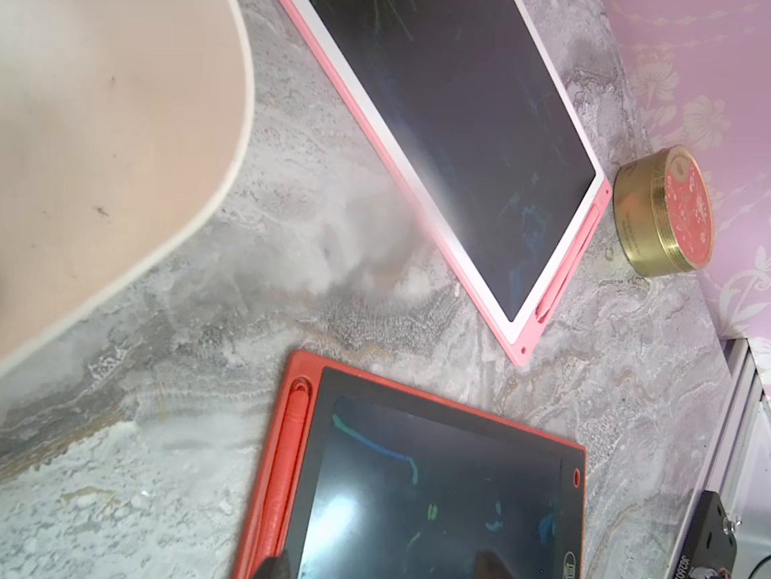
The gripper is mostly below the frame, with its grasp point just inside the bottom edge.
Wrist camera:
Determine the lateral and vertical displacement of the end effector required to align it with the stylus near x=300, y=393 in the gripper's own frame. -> Aligning the claw with the stylus near x=300, y=393 in the tool frame takes 0.03 metres to the left and 0.02 metres down.
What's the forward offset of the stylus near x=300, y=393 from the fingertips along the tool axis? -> About 0.09 metres, forward only.
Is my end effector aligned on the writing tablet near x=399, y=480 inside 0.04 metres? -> No.
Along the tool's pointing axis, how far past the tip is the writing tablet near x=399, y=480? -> Around 0.10 metres forward.
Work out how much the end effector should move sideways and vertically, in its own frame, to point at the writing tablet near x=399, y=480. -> You'd move 0.01 metres to the right and 0.07 metres down.
